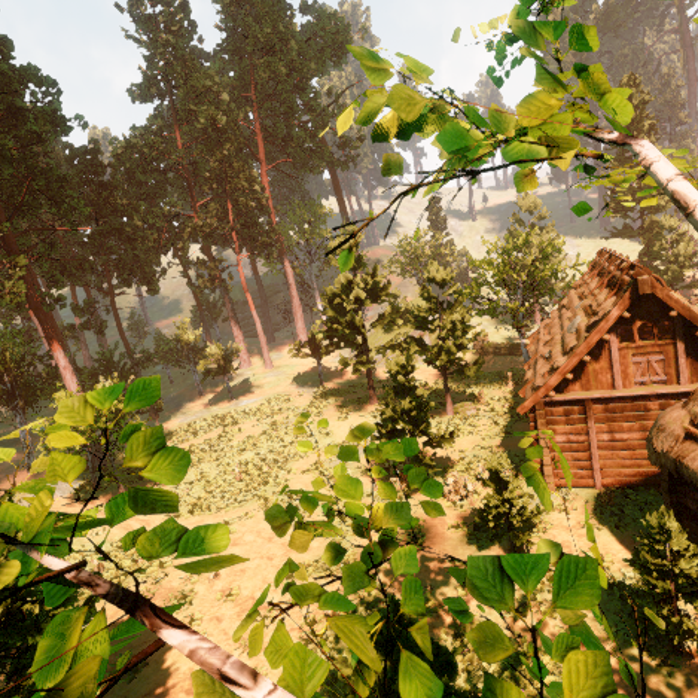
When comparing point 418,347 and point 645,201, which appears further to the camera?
point 418,347

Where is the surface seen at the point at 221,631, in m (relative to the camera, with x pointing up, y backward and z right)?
(-8.67, -15.25, -3.86)

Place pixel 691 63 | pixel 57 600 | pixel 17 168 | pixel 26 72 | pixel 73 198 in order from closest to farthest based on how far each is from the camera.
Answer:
pixel 57 600 < pixel 26 72 < pixel 17 168 < pixel 73 198 < pixel 691 63

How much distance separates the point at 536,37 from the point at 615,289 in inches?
608

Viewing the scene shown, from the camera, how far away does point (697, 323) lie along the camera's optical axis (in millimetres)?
14905

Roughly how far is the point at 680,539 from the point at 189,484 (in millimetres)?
22262

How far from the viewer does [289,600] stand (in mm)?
16006

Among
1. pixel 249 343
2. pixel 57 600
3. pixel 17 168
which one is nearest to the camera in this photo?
pixel 57 600

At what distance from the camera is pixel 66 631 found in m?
2.23

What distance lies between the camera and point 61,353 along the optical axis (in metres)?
28.4

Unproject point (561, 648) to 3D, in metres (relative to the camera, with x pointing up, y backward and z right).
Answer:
(-1.26, -1.99, 0.90)

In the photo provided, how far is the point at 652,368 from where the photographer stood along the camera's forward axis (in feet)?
53.5

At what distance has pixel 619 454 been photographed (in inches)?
673

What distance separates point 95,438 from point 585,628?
24693 mm

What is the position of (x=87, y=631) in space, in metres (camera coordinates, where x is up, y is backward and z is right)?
(-1.21, -2.17, -1.11)

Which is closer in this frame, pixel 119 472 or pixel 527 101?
pixel 527 101

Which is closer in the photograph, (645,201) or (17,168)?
(645,201)

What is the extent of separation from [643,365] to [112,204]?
137 ft

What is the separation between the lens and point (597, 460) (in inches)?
684

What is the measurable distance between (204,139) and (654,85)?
69663mm

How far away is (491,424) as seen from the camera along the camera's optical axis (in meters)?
25.6

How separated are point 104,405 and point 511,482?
14422 millimetres

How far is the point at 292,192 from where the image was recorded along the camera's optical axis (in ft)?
219
